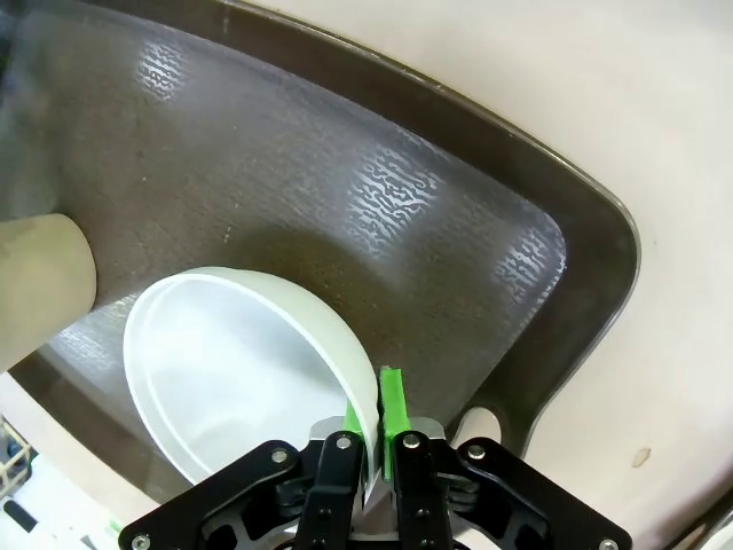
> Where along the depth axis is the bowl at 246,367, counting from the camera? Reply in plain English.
The bowl at 246,367 is at a depth of 16.6 cm.
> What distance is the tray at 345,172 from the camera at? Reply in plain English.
Seen from the camera, the tray at 345,172 lies at a depth of 16.2 cm.
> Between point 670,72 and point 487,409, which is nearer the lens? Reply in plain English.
Between point 487,409 and point 670,72, the one that comes first in depth is point 670,72.
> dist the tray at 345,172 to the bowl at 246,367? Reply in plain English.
The distance of the tray at 345,172 from the bowl at 246,367 is about 8.9 cm.
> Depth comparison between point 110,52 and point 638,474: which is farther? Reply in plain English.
Comparing point 110,52 with point 638,474, the object at greater depth is point 638,474.
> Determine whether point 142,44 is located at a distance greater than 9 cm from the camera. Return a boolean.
True
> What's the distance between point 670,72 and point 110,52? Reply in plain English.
Point 670,72 and point 110,52 are 26.1 cm apart.
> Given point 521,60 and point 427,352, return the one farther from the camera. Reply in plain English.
Out of point 521,60 and point 427,352, the one further from the camera is point 427,352.
